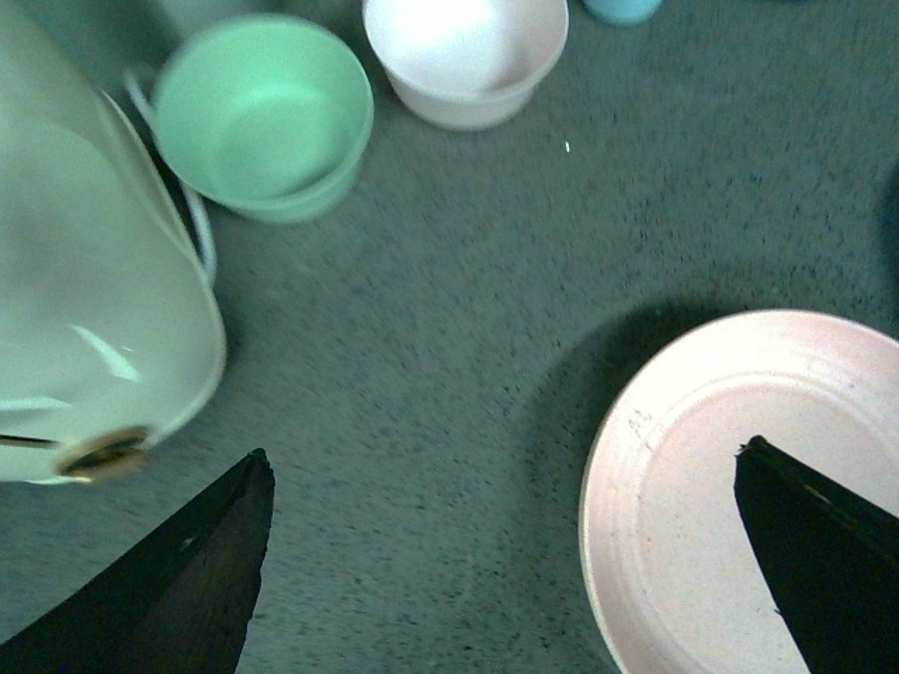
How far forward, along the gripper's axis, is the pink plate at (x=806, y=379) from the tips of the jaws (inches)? 7.1in
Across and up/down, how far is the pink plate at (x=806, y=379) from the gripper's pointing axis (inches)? right by 7.5in; down by 4.0in
